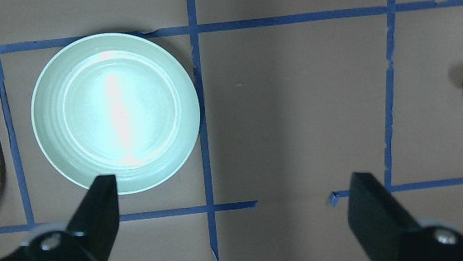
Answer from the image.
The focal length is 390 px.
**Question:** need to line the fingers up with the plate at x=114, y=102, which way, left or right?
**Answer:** left

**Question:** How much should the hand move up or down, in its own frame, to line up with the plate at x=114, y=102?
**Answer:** down: 4.0 centimetres

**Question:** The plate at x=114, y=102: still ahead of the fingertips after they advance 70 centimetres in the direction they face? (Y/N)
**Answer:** N

